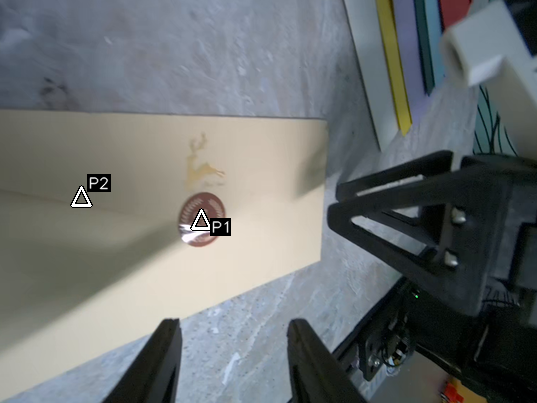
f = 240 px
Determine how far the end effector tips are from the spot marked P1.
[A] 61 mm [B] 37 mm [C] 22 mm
A
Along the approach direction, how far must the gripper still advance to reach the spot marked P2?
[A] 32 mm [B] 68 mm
A
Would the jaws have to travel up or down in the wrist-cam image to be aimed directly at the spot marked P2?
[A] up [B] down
A
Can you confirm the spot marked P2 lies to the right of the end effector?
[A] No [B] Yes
A
